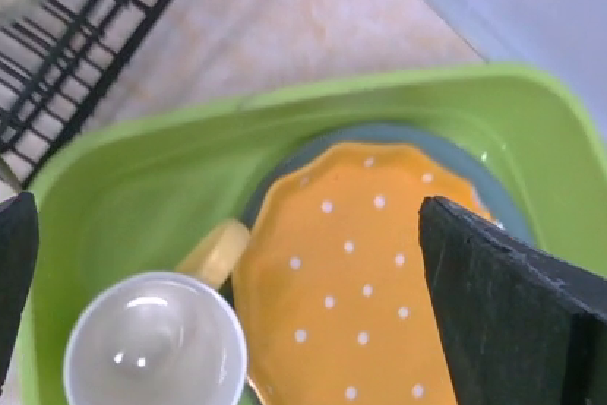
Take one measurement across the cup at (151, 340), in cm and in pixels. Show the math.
Actual size ≈ 7.7 cm
Endpoints: (69, 340), (245, 341)
Size in pixels = √((245 - 69)² + (341 - 340)²) = 176 px
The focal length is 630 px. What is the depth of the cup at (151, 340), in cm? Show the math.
Distance from the camera = focal length · actual size / size in pixels = 630 · 7.7 / 176 = 27.6 cm
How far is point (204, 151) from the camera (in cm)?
38.8
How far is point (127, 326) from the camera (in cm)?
28.6
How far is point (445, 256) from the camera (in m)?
0.132
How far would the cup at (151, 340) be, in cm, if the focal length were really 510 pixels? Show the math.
Distance from the camera = focal length · actual size / size in pixels = 510 · 7.7 / 176 = 22.3 cm
